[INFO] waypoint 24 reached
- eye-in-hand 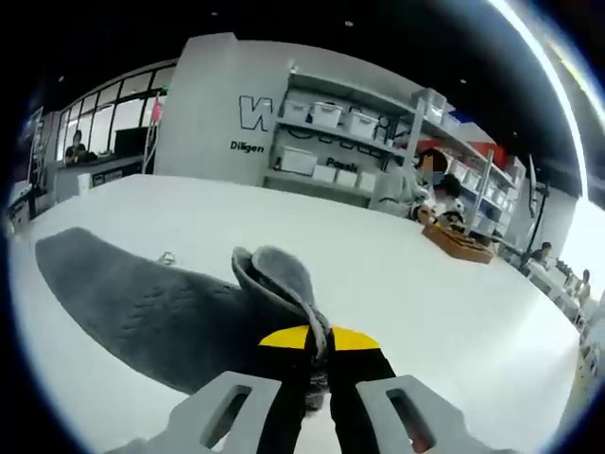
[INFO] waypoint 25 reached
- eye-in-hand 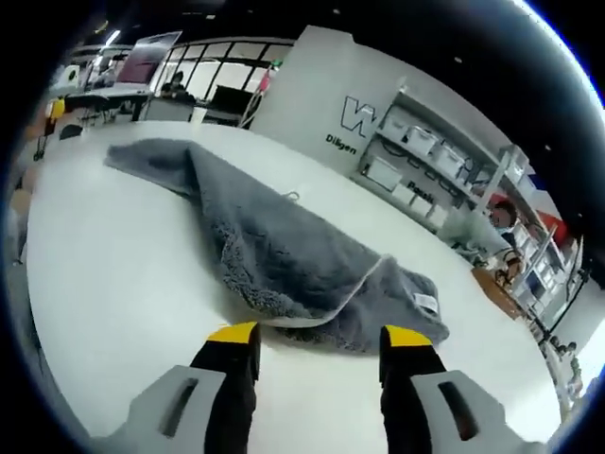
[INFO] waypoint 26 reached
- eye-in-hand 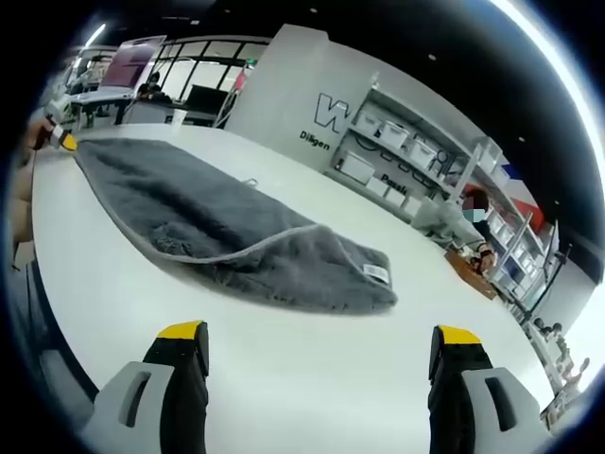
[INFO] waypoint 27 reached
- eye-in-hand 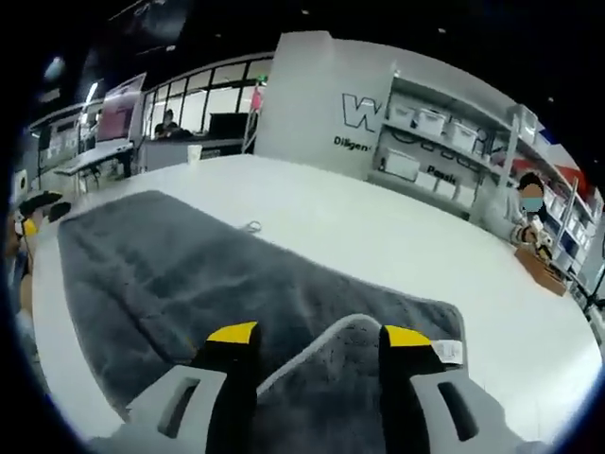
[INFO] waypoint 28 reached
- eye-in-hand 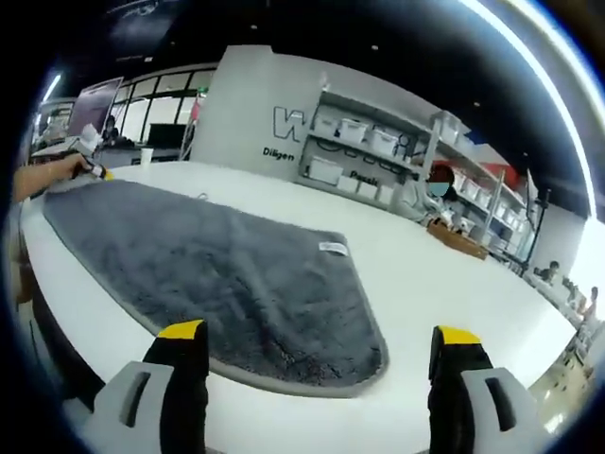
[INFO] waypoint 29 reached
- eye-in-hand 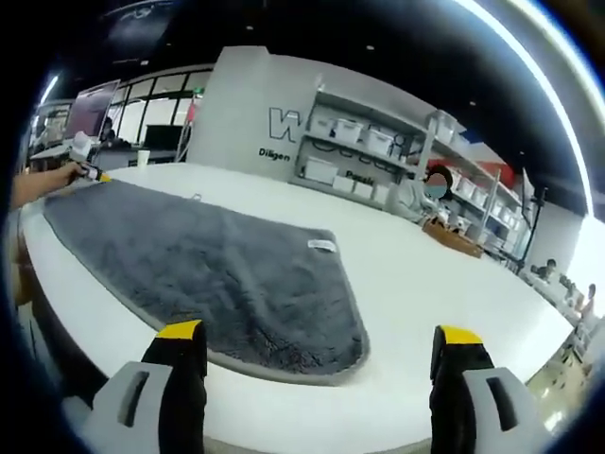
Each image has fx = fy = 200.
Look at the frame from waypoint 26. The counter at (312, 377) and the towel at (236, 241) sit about 0.15 meters from each other.
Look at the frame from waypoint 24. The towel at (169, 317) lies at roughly 0.17 meters from the camera.
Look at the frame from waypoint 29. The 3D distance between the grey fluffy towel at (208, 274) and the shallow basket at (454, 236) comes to 1.03 meters.
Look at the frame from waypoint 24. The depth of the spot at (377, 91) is 2.14 meters.
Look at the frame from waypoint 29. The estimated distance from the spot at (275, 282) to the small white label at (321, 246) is 0.15 meters.
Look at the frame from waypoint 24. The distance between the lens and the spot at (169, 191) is 0.60 meters.
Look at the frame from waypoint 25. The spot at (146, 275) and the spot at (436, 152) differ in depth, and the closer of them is the spot at (146, 275).
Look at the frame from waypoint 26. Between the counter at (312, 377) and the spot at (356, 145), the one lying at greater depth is the spot at (356, 145).
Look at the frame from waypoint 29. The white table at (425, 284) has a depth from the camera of 0.35 meters.
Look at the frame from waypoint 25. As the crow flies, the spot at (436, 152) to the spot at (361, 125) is 1.08 meters.
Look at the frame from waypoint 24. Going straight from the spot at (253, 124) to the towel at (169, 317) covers 2.61 meters.
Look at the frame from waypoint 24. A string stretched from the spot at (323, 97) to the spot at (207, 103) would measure 1.54 meters.
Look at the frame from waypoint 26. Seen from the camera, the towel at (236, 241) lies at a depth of 0.20 meters.
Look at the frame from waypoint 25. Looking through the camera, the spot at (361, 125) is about 2.35 meters away.
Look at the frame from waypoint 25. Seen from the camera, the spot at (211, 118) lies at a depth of 2.09 meters.
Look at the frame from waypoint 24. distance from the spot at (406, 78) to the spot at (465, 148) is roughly 1.35 meters
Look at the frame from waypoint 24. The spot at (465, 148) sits 2.08 meters from the camera.
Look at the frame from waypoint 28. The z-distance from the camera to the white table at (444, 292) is 0.32 meters.
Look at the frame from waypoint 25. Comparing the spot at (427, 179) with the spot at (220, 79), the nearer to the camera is the spot at (427, 179).
